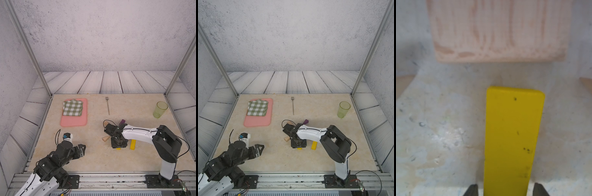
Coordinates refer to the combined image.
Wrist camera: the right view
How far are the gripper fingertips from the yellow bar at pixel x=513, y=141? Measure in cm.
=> About 4.3 cm straight-line.
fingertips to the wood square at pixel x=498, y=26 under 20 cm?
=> Yes.
